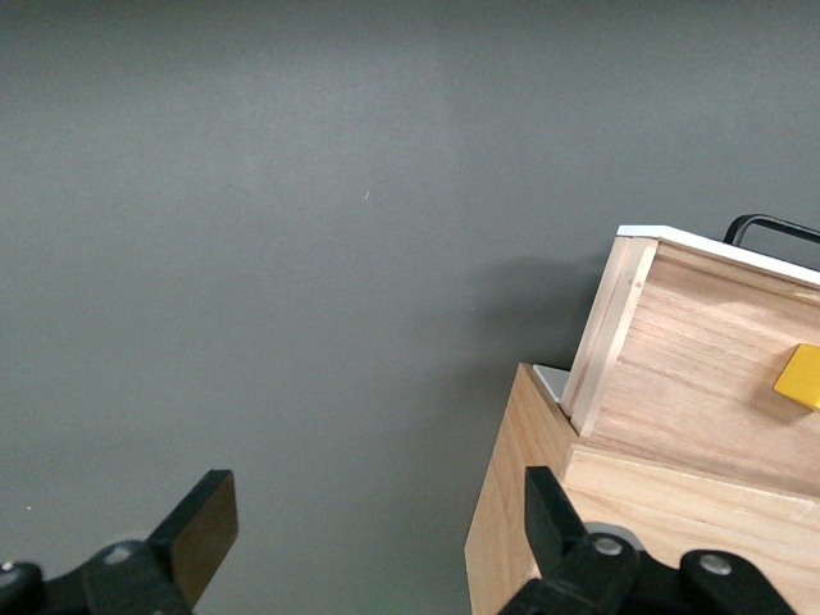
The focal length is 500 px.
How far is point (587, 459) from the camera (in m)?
0.367
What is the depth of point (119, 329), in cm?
57.2
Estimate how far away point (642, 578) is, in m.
0.100
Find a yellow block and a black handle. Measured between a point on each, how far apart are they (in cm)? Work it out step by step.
Yellow block: pixel (798, 383), depth ≈ 43.2 cm
Black handle: pixel (738, 227), depth ≈ 41.0 cm
Offset across the image ≈ 14.9 cm
Depth offset = 43.2 - 41.0 = 2.2 cm
Distance = √(offset across the image² + depth offset²) = √(14.9² + 2.2²) = 15.1 cm
